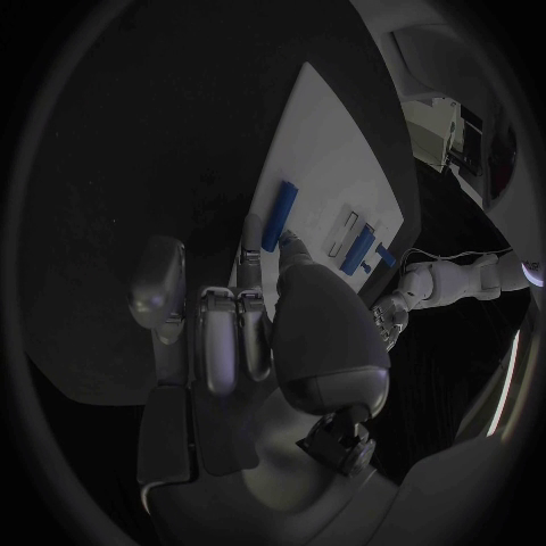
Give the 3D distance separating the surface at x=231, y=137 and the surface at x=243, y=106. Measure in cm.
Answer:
Approximately 1.9 centimetres.
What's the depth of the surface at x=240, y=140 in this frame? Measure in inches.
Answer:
Approximately 3.5 inches.
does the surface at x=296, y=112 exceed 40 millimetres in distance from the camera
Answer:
Yes.
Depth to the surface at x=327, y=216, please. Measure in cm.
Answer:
Approximately 16.8 centimetres.
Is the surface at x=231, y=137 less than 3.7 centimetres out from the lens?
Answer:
No.
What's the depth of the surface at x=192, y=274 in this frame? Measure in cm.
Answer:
Approximately 13.3 centimetres.
